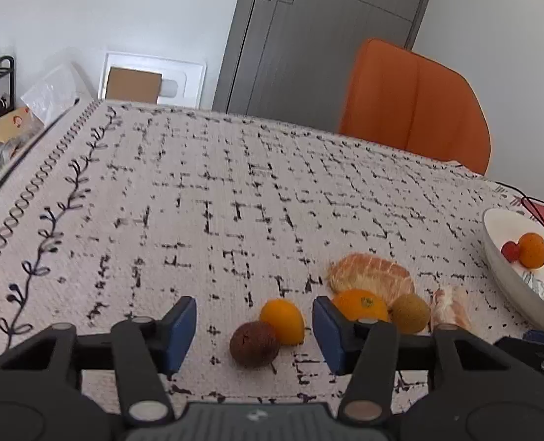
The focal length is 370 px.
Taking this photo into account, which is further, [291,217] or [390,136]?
[390,136]

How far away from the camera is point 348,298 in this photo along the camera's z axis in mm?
197

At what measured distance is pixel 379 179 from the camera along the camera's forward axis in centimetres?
41.2

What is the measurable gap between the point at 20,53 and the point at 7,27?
0.154m

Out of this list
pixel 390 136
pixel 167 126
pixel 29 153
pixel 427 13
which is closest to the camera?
pixel 29 153

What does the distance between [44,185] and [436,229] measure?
0.359 metres

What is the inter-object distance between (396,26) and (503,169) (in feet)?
2.961

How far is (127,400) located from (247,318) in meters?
0.140

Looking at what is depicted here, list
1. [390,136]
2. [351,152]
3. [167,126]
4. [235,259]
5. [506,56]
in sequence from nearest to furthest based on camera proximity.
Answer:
[235,259] < [167,126] < [351,152] < [390,136] < [506,56]

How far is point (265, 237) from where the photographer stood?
26.3 centimetres

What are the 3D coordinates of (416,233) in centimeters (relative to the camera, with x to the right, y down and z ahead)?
(13.8, 1.2, 33.2)

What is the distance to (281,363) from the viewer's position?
0.593ft

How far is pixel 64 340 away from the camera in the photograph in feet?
0.259

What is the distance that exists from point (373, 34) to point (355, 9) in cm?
15.1

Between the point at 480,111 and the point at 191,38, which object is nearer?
the point at 480,111

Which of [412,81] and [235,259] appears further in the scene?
[412,81]

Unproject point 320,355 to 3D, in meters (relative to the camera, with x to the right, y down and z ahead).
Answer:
(0.027, 0.074, 0.191)

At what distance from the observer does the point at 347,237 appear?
29.0 cm

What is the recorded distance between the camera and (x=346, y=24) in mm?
1484

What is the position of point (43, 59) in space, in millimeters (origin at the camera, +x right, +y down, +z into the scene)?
(-1021, -731, 1302)

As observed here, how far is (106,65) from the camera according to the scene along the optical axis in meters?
1.381

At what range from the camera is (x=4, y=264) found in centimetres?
17.0

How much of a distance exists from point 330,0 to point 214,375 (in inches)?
65.15
